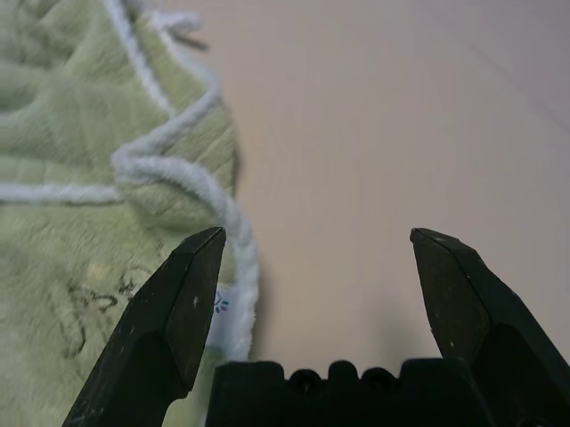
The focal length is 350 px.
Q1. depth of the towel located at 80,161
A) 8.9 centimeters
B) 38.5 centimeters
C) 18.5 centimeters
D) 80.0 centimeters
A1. C) 18.5 centimeters

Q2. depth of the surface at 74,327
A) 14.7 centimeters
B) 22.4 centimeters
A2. A) 14.7 centimeters

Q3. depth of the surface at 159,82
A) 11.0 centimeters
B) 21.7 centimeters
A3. B) 21.7 centimeters

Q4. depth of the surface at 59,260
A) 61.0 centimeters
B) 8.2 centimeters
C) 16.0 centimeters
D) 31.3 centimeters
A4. C) 16.0 centimeters

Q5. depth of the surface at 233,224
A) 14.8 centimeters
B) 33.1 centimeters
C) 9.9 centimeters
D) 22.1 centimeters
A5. A) 14.8 centimeters

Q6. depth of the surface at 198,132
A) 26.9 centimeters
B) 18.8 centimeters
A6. B) 18.8 centimeters

